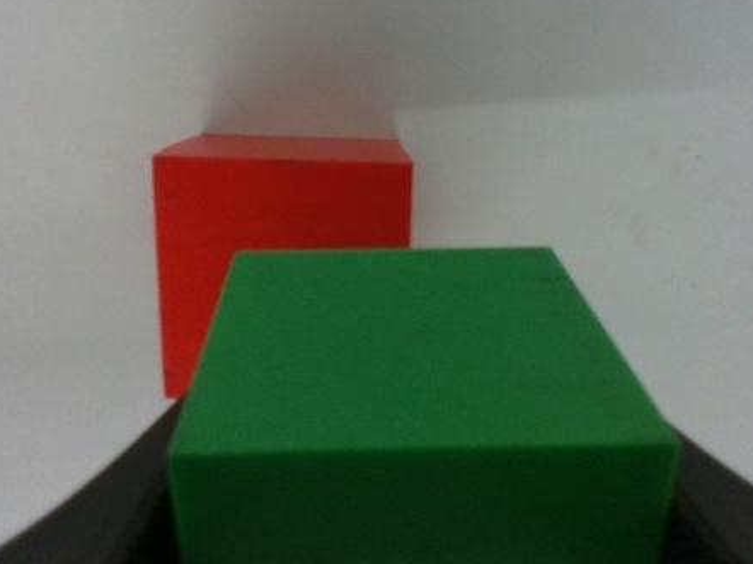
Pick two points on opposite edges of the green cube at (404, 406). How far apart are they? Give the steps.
Physical span ≈ 5.5 cm
Edge pixels: (184, 406), (653, 406)
Span in pixels = 653 − 184 = 469 px
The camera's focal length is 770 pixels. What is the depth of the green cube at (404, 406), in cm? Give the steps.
Depth = focal length × physical span ÷ span in pixels = 770 × 5.5 ÷ 469 = 9.0 cm
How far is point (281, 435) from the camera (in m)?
0.080
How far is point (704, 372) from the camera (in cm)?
20.7
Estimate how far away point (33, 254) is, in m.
0.193
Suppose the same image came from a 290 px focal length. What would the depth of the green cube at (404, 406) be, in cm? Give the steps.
Depth = focal length × physical span ÷ span in pixels = 290 × 5.5 ÷ 469 = 3.4 cm
